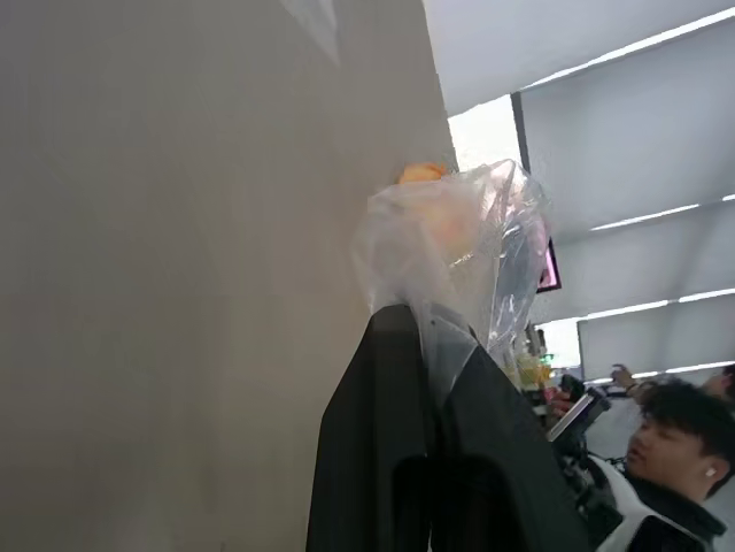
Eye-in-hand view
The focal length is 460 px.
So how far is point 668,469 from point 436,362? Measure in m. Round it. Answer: About 1.06 m apart.
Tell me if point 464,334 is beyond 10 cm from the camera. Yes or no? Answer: no
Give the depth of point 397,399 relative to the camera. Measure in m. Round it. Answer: I'd say 0.06 m.
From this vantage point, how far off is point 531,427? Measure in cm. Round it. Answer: Looks like 6 cm.
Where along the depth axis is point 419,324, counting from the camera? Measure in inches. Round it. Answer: The depth is 3 in.
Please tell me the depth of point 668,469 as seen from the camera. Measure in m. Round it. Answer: That's 0.88 m.
